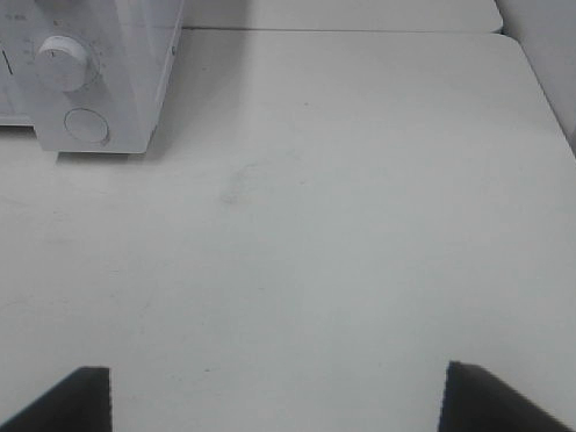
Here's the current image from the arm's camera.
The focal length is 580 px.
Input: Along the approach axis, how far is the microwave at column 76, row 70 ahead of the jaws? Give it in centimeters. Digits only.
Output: 35.7
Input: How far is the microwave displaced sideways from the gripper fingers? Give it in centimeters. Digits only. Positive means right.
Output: -14.1
